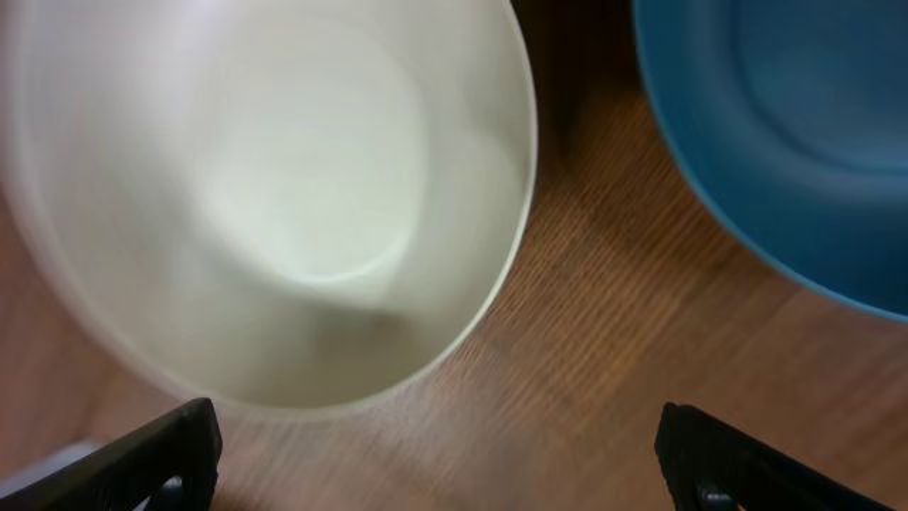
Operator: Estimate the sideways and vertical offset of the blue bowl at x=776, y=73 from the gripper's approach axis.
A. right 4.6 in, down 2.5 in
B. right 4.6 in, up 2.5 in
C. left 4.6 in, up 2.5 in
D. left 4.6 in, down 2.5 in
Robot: B
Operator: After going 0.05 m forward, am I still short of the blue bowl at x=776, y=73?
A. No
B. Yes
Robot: B
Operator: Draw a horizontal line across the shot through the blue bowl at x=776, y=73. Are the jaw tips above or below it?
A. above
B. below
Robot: B
